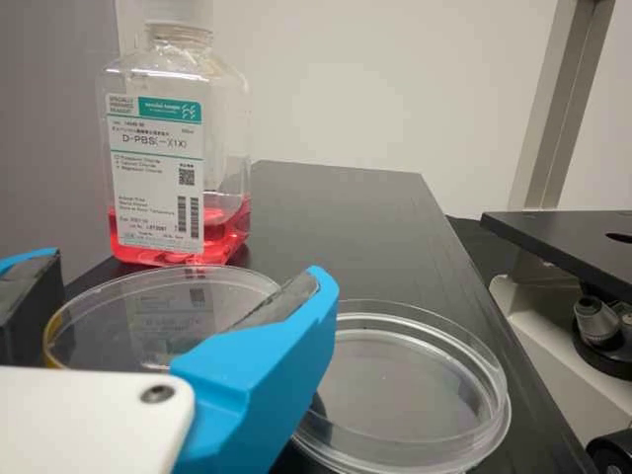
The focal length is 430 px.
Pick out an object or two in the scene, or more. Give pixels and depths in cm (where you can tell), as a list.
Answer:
- bottle (178, 157): 24.2 cm
- open dish (416, 394): 17.4 cm
- lid (158, 316)

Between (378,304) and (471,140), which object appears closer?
(378,304)

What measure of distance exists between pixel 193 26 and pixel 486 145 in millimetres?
905

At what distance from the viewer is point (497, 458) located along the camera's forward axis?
0.485 feet

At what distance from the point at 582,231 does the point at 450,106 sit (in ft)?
2.440

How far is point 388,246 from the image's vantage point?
338 mm

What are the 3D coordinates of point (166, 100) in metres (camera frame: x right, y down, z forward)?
(-0.080, -0.073, 0.232)

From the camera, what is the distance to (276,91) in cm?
105.6

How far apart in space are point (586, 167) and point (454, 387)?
39.29 inches

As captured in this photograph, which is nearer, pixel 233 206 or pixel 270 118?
pixel 233 206

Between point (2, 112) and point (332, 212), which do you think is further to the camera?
point (2, 112)

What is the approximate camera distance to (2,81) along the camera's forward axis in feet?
1.728

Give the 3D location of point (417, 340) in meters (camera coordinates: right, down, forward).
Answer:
(0.048, 0.050, 0.205)

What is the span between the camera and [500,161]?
1.017 m

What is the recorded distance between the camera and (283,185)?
20.15 inches

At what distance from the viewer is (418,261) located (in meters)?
0.313

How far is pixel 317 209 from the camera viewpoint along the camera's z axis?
422 millimetres

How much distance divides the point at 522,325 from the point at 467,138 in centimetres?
73.9
